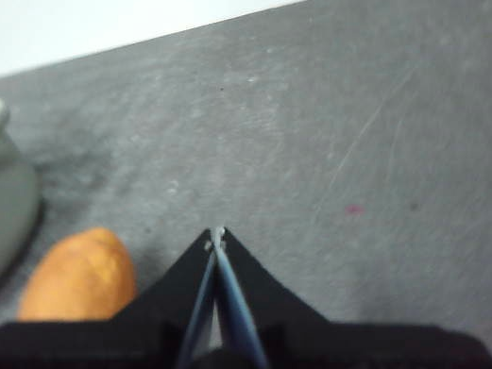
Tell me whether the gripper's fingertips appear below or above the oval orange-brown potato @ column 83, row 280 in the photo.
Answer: Above.
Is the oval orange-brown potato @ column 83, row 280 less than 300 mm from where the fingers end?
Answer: Yes.
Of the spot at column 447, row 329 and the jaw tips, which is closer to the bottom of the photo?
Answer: The spot at column 447, row 329.
